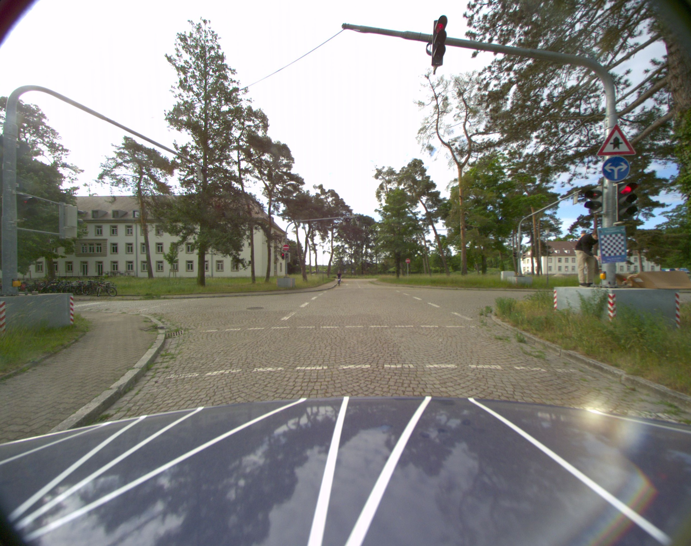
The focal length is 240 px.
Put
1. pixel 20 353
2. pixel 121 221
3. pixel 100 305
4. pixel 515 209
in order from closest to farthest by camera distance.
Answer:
pixel 20 353
pixel 100 305
pixel 515 209
pixel 121 221

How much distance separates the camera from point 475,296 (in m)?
16.5

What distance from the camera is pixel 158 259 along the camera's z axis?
154 ft

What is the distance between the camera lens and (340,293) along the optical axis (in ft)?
62.4

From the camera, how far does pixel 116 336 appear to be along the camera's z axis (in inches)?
262

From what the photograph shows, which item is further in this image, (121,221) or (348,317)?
(121,221)

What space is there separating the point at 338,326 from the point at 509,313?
16.8 ft

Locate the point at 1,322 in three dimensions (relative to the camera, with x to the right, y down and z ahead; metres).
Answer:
(-7.01, 0.95, 4.92)

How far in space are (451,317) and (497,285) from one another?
58.1 feet

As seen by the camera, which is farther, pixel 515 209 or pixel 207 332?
pixel 515 209

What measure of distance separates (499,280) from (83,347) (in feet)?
91.9

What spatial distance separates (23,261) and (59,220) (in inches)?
811

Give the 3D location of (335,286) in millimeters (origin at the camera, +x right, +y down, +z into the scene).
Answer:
(-1348, 1316, 29378)

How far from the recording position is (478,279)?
81.1 feet

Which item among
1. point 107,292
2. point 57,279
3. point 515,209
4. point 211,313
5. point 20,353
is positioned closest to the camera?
point 20,353

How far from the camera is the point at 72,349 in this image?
5421 millimetres

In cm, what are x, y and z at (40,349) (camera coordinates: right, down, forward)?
(-629, 151, 498)

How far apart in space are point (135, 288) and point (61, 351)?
71.8 ft

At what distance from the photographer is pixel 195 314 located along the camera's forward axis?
1055cm

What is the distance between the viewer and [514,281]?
22.7m

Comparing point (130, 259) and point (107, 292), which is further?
point (130, 259)

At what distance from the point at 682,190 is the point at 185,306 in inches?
733

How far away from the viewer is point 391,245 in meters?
35.1
